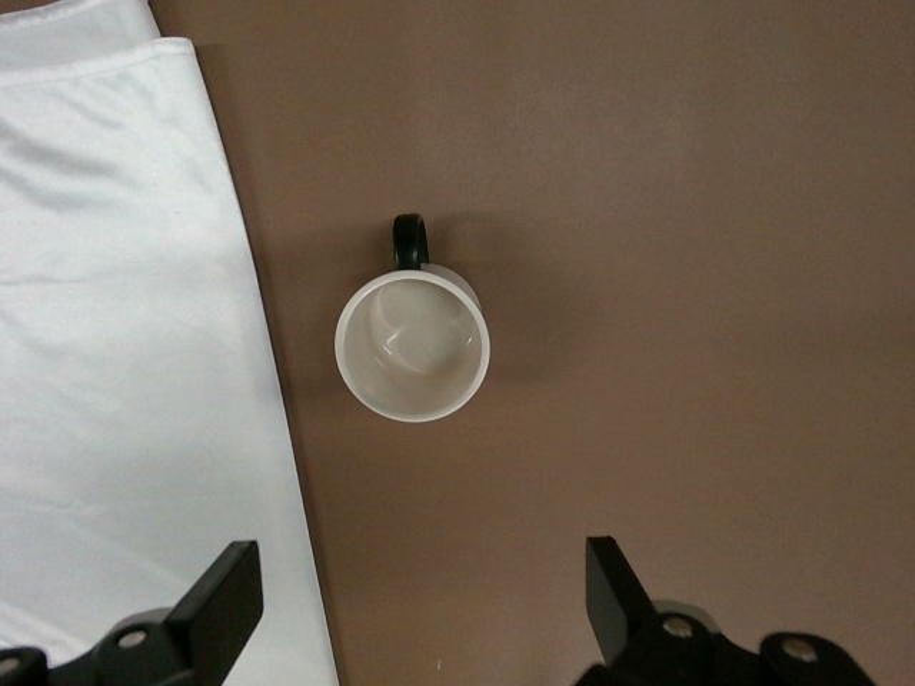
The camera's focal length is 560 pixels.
Up or down in my own frame, to aim at the cup?
up
how much left or right till im lined up with the black loop handle
I need it in centimetres.
left: 1.8
What's the sideways correction so the jaws line up with the cup? I need it in centimetres.
left: 2.5
Need depth of the cup from the camera. I need it in centimetres.
42.3
How far forward must the end effector still travel before its fingertips come level with the black loop handle? I need it in centimetres.
19.1
